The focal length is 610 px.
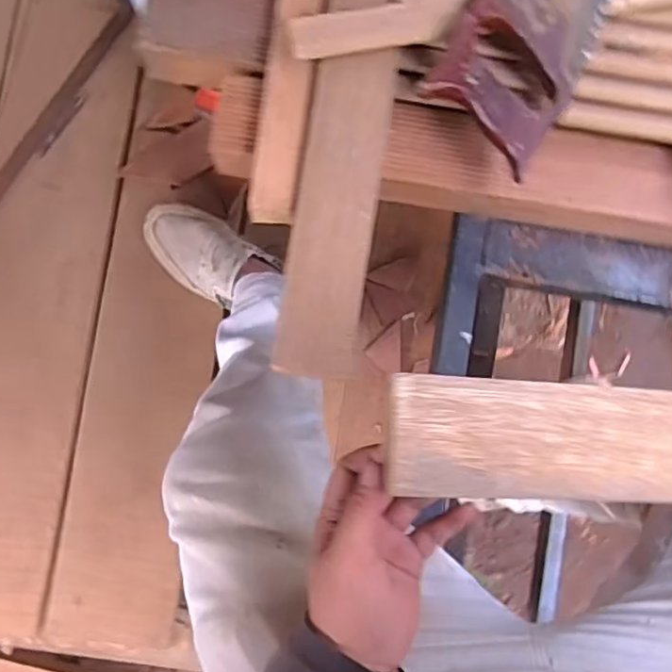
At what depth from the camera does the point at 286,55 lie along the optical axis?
1.754 ft

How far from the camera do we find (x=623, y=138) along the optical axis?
547mm

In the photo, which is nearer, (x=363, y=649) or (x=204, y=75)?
(x=363, y=649)

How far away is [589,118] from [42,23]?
2.866 ft

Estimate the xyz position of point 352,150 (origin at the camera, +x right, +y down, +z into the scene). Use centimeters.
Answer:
(1.6, -14.3, 51.7)

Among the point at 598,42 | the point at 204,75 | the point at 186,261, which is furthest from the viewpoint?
the point at 186,261

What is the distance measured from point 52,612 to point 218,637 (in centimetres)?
58.0

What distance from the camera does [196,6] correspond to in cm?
59.0

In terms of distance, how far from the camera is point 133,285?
969 mm

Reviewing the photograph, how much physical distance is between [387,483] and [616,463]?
14.1cm

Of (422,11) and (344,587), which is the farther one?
(422,11)

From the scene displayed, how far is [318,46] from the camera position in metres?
0.525

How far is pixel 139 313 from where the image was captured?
0.962 metres

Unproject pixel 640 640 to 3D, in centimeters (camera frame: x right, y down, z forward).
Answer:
(23.0, 22.9, 40.8)

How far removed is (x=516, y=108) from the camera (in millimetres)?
489

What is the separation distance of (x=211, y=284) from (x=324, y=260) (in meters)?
0.456

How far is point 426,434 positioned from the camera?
0.339 meters

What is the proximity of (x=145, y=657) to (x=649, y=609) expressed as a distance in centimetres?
74.2

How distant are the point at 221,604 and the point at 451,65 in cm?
43.9

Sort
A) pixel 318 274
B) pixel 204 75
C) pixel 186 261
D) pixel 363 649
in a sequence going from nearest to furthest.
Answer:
1. pixel 363 649
2. pixel 318 274
3. pixel 204 75
4. pixel 186 261

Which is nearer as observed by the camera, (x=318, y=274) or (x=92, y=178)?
(x=318, y=274)

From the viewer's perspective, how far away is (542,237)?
0.579m

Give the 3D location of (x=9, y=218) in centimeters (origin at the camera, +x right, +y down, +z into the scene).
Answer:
(-48.0, -16.3, 100.1)
